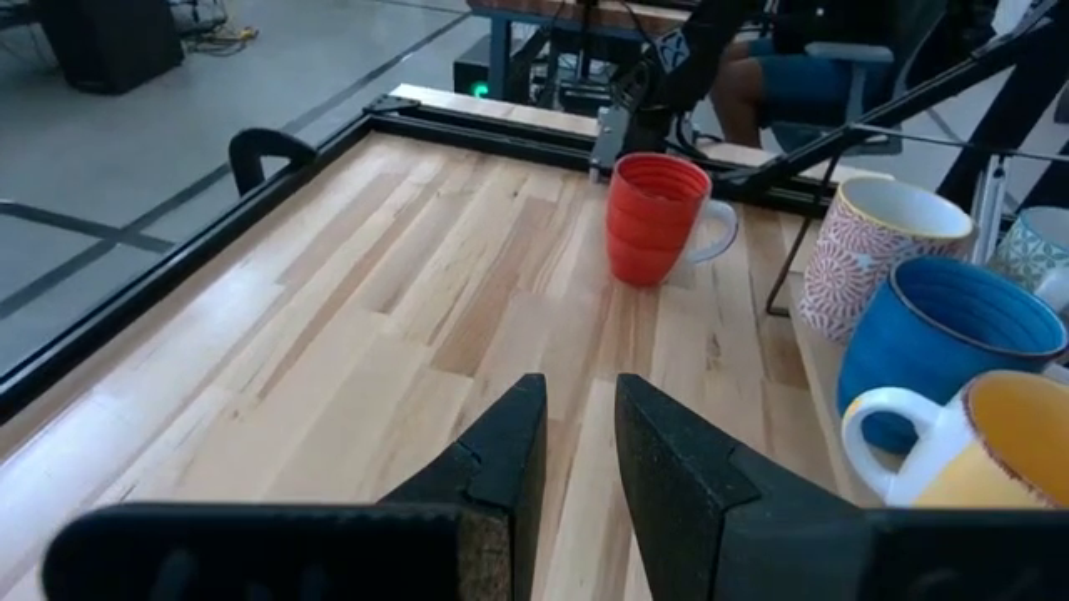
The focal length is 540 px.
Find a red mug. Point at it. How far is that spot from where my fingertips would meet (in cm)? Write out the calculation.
Where the fingertips would meet: pixel (588, 399), depth ≈ 11.0 cm
Red mug: pixel (647, 247), depth ≈ 47.8 cm
Forward = object depth − fingertip depth = 47.8 − 11.0 = 36.8 cm
Right of the fingertips ≈ 8.6 cm
Down from the fingertips ≈ -6.9 cm
Total distance = √(forward² + right² + down²) = √(36.8² + 8.6² + (-6.9)²) = 38.4 cm
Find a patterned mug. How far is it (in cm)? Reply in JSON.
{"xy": [892, 224], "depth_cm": 35.2}
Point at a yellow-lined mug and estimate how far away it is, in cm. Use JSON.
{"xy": [989, 456], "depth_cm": 21.4}
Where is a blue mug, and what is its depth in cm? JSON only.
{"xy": [977, 319], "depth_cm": 32.3}
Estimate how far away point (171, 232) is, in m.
1.926
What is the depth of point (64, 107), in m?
2.617
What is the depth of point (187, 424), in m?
0.360
